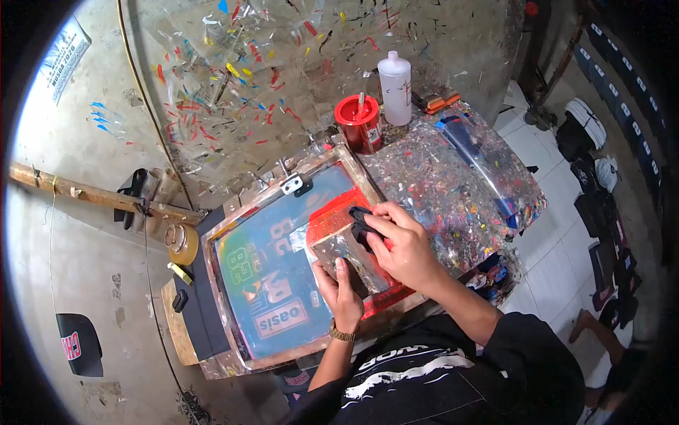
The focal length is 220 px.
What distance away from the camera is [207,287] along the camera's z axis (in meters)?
0.61

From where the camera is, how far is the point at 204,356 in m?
0.54

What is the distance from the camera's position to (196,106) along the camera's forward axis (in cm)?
39.9

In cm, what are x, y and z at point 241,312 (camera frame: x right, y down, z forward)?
(-30.1, 28.6, 55.3)

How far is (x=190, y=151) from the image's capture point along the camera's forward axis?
50.1 centimetres

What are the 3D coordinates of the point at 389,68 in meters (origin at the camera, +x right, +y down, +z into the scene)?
(0.112, -0.355, 0.431)

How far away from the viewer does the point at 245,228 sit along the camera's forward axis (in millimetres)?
636

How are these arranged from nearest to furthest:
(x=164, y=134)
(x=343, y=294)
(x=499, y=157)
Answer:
(x=343, y=294), (x=164, y=134), (x=499, y=157)

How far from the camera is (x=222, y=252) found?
636 mm

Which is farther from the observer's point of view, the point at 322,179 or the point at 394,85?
the point at 322,179

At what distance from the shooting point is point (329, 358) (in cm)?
33.8

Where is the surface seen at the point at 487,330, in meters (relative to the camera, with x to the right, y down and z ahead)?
(0.254, 0.199, 0.280)

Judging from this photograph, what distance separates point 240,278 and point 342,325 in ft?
1.30

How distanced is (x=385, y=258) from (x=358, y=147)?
0.40 metres

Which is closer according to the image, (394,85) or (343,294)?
(343,294)

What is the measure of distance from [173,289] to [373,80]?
3.503 feet

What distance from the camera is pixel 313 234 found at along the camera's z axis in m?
0.56

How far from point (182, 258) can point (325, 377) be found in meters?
0.66

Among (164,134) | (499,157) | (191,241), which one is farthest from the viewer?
(191,241)

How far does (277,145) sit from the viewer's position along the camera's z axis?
0.65m

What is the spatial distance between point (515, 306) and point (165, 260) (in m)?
1.82

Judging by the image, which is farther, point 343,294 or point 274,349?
point 274,349

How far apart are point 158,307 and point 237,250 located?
1.903ft
